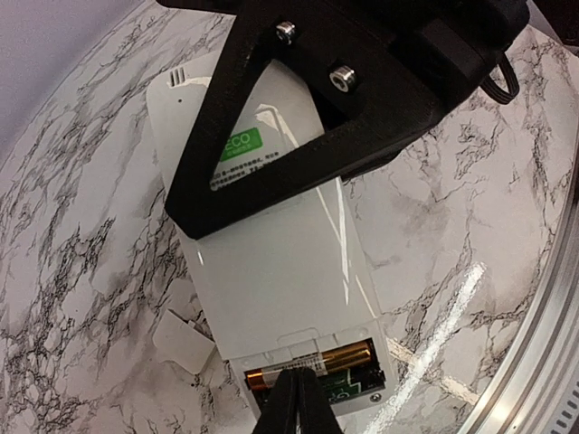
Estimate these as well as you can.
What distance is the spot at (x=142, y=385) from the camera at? 23.3 cm
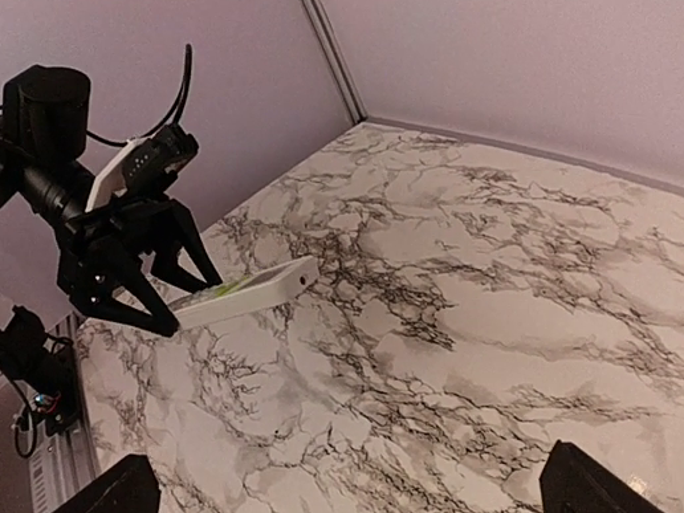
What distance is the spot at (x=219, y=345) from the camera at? 54.9 cm
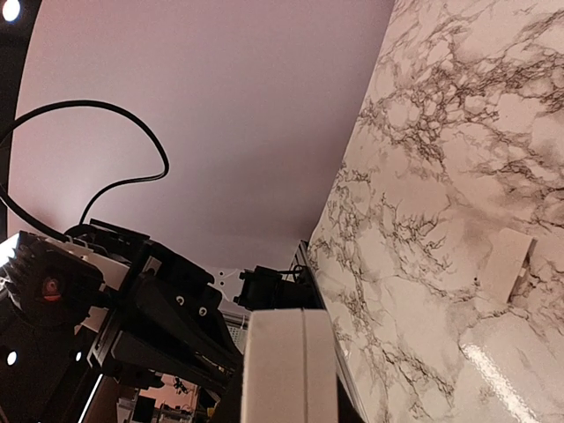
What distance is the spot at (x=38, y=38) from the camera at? 57.5 cm
